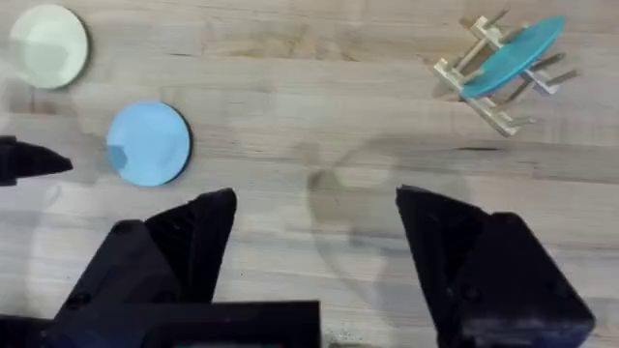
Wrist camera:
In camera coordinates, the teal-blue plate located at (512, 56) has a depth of 37 cm.
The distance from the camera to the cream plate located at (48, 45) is 49 cm.
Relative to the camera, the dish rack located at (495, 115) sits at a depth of 43 cm.
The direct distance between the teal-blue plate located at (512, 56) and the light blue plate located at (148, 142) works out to 45 cm.
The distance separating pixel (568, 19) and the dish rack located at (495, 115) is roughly 15 cm.
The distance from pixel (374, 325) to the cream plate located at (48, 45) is 58 cm.
